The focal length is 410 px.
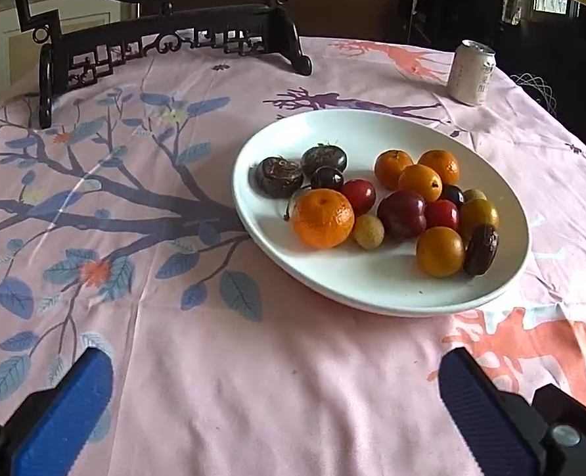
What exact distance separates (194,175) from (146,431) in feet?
0.776

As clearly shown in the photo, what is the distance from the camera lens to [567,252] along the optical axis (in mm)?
328

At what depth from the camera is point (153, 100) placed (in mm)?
462

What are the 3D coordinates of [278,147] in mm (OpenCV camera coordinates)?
(-13, -84, 370)

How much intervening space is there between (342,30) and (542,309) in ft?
3.683

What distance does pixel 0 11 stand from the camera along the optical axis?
3.147 ft

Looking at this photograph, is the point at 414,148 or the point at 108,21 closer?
the point at 414,148

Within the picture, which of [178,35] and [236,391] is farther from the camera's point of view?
[178,35]

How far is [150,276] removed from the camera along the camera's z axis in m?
0.277

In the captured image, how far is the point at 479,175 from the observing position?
14.49 inches

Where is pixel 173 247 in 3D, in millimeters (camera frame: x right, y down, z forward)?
(-91, 7, 300)

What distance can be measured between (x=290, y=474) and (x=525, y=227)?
0.867ft

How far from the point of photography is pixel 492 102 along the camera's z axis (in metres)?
0.568

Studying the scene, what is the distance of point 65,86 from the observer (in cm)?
47.3

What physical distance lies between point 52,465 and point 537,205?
0.455 metres

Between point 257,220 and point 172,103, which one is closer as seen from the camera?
point 257,220

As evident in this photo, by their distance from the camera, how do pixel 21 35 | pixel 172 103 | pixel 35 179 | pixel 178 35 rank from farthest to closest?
pixel 21 35
pixel 178 35
pixel 172 103
pixel 35 179

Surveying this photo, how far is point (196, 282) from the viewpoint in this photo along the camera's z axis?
0.278 metres

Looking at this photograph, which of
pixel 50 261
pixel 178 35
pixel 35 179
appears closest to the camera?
pixel 50 261

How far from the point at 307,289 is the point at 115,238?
0.516 ft

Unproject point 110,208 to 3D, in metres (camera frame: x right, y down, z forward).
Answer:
(-0.159, -0.025, 0.327)

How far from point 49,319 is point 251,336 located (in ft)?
0.467

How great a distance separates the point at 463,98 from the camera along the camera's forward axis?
1.790ft
